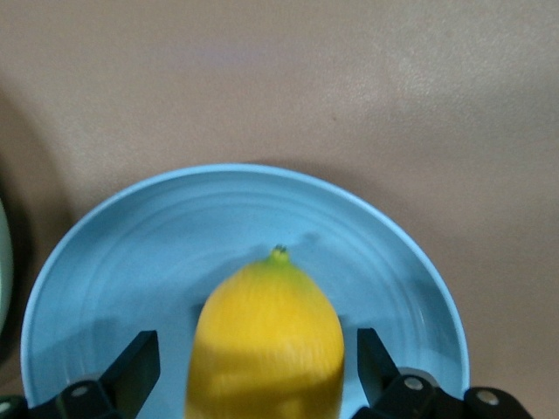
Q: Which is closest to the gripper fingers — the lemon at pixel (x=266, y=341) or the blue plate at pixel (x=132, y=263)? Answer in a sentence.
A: The lemon is the closer one.
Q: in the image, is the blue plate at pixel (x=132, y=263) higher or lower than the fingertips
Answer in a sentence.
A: The blue plate at pixel (x=132, y=263) is higher in the image.
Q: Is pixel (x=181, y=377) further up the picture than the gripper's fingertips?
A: No.
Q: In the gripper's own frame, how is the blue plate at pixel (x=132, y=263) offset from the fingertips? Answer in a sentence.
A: It's 2.5 inches left, 1.3 inches up and 0.2 inches forward in the gripper's frame.
